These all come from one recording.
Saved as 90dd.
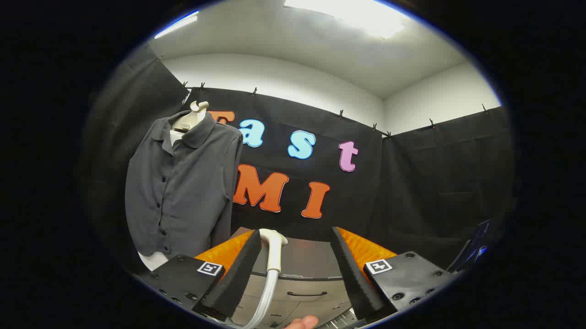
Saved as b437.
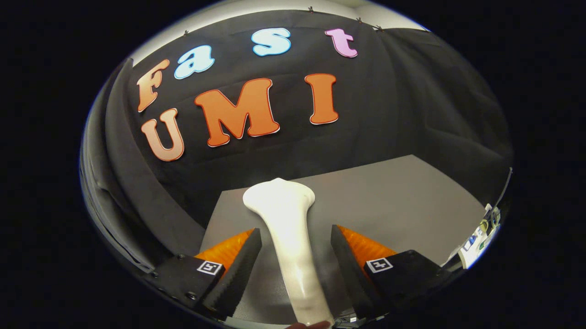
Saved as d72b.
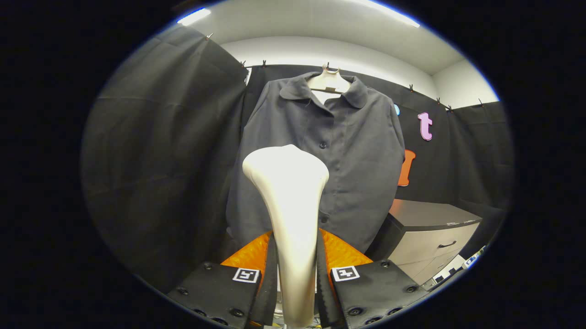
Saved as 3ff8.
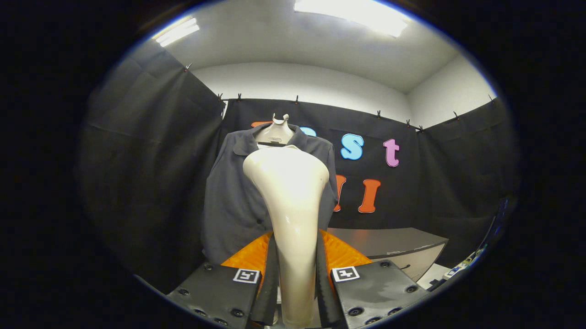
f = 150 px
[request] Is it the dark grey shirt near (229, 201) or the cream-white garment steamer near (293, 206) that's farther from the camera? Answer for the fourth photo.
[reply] The dark grey shirt
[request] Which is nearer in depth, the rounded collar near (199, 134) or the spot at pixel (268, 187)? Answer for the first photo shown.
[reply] The rounded collar near (199, 134)
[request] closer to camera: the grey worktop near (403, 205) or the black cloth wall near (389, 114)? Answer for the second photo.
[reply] The grey worktop
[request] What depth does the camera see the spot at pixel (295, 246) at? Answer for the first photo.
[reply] 51.7 centimeters
